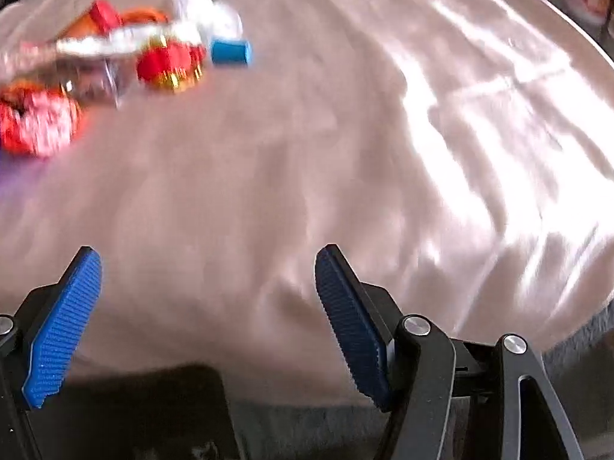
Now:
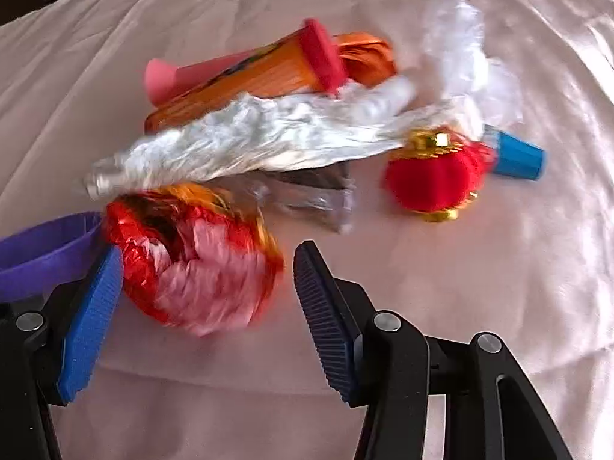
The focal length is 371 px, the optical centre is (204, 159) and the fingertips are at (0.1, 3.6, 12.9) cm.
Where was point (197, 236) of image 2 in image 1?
[29, 100]
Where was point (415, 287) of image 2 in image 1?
[153, 122]
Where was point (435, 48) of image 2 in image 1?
[176, 3]
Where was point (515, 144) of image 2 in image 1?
[224, 44]
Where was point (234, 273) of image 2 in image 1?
[55, 109]
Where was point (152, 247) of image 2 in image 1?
[13, 114]
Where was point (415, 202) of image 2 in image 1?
[150, 77]
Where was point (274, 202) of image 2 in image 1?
[78, 91]
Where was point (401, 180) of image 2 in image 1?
[142, 68]
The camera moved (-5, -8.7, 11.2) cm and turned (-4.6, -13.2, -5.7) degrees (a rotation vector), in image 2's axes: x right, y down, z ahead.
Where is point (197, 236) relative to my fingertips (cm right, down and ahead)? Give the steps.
Match in image 1: (29, 100)
Lens distortion: significant, but it mostly cancels in the depth
With the camera's turn undone = (29, 100) rotated by (4.6, 13.2, 5.7) degrees = (130, 62)
Parallax in y = 62 − 236 = -174 px
Pixels from centre = 62 − 159 = -97 px
Depth = (focal length × move down − pixels from centre × move ahead) ÷ parallax = (371 × (-8.7) − (-97) × 11.2) ÷ (-174) = (-3227.7 − (-1086.4)) ÷ (-174) = -2141.3 ÷ (-174) = 12.3 cm
Right of the camera = (x − centre x) × depth ÷ focal length = (197 − 204) × 12.3 ÷ 371 = -0.2 cm
Down from the camera = (y − centre y) × depth ÷ focal length = (236 − 159) × 12.3 ÷ 371 = 2.6 cm
From the fingertips = (right, down, depth) − fingertips = (-0.2, 2.6, 12.3) − (0.1, 3.6, 12.9) = (-0.3, -1.0, -0.6) cm
If I closed now, would that point be between the fingertips? maybe
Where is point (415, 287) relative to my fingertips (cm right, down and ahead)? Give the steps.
Match in image 1: (153, 122)
Lens distortion: too large to triangulate
Estimated depth ≈ 11.0 cm
Right of the camera ≈ 7.5 cm
Down from the camera ≈ 4.5 cm
From the fingertips = (right, down, depth) − fingertips = (7.5, 4.5, 11.0) − (0.1, 3.6, 12.9) = (7.4, 0.9, -1.9) cm
If I closed now, would that point be between the fingertips? no
